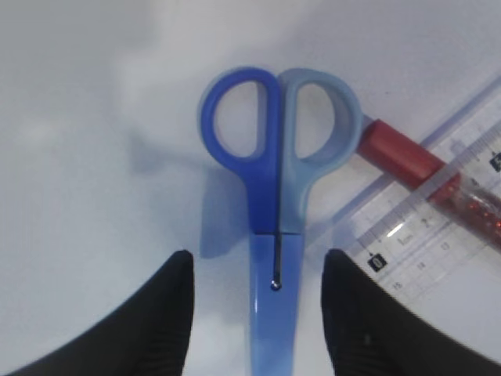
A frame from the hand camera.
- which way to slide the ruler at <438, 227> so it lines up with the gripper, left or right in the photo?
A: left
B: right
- A: left
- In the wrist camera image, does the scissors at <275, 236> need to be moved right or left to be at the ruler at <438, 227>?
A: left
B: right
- B: right
